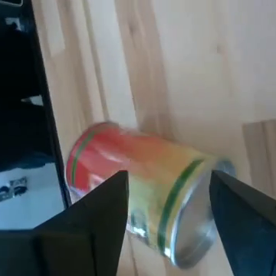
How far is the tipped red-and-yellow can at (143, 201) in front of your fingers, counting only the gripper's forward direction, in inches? 0.7 inches.
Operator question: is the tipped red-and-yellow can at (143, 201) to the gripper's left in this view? Yes.
